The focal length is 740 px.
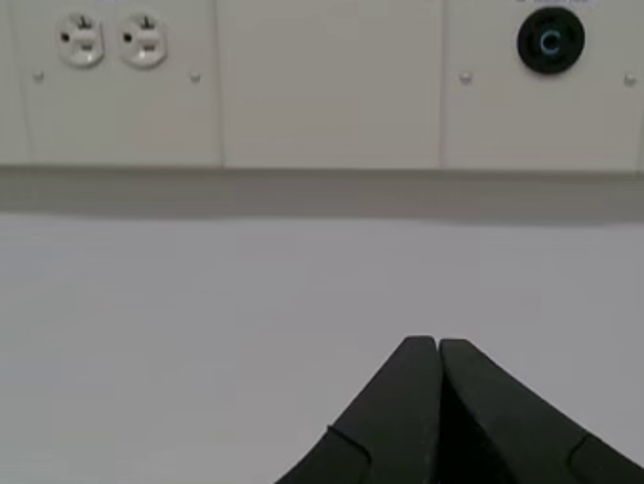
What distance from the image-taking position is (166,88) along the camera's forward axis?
1.528ft

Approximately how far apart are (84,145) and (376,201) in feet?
0.64

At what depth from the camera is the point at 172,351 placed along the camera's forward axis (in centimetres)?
57.7

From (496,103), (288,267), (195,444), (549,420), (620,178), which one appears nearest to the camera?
(549,420)

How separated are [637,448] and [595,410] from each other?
0.05 metres

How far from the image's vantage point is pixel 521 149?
1.510 ft

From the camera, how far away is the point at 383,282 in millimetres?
543

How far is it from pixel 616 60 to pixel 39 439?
0.52 metres

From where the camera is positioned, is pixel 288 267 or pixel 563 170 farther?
pixel 288 267

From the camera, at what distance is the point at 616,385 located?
1.830ft

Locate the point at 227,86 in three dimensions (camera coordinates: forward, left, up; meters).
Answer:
(0.463, 0.057, 0.095)

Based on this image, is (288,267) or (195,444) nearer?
(288,267)

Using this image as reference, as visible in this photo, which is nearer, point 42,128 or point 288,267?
point 42,128

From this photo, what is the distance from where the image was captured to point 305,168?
0.48 meters

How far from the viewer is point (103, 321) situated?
572 mm

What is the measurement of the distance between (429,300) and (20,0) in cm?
33.3

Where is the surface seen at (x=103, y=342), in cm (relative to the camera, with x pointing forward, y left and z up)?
(57.9, 16.5, -7.6)

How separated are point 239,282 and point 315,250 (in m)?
0.06

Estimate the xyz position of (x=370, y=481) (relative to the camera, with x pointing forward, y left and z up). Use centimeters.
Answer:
(6.4, -0.4, -2.1)

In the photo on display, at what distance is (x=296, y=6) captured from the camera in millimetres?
442

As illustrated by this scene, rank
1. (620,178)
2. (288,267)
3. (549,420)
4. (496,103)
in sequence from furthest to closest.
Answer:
(288,267), (620,178), (496,103), (549,420)

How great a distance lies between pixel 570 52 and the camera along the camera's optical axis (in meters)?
0.43

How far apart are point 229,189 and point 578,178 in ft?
0.80
